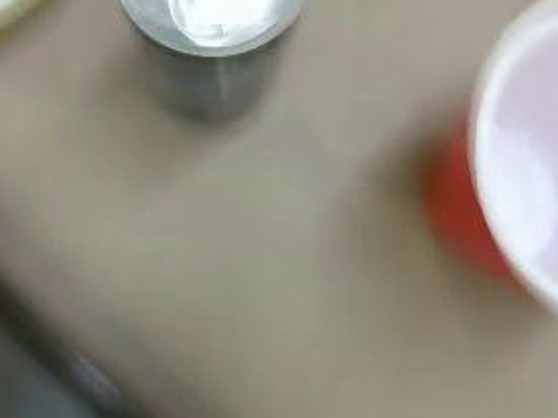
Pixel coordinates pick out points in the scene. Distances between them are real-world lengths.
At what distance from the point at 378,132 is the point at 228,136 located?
0.064 meters

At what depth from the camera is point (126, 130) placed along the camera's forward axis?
0.933 feet

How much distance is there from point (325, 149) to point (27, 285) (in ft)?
0.431

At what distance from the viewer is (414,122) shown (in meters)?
0.314

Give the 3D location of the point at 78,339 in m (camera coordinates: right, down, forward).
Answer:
(-0.078, 0.050, 0.275)

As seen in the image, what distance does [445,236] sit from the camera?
0.303 m

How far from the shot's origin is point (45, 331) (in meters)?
0.262

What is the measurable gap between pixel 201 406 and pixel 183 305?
0.041m

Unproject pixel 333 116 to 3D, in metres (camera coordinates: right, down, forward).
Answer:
(0.023, -0.039, 0.305)

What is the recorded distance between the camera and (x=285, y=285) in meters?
0.296

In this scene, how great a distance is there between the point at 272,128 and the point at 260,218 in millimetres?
37

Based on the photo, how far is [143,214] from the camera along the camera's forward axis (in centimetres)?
28.4

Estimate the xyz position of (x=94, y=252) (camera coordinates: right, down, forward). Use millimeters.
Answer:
(-71, 16, 278)

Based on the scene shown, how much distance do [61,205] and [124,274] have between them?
37mm

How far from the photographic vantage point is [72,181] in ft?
0.913

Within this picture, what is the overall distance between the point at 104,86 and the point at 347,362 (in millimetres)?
150

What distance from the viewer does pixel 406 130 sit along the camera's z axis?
0.312 metres

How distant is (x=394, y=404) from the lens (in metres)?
0.304
